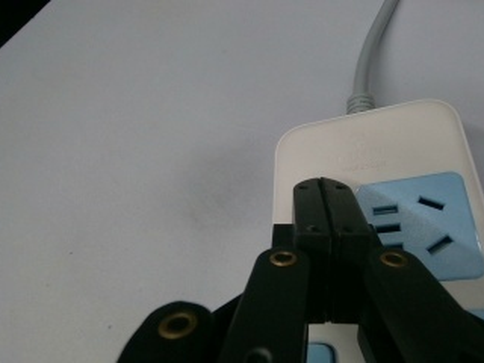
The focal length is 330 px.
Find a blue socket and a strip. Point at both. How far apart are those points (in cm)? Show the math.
Blue socket: pixel (421, 223), depth ≈ 10.0 cm
Strip: pixel (389, 152), depth ≈ 11.6 cm
Offset across the image ≈ 2.4 cm
Depth offset = 11.6 - 10.0 = 1.6 cm
Straight-line distance = sqrt(offset across the image^2 + depth offset^2) = sqrt(2.4^2 + 1.6^2) = 2.9 cm
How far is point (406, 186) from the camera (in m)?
0.108
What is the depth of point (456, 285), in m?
0.090
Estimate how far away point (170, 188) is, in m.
0.185
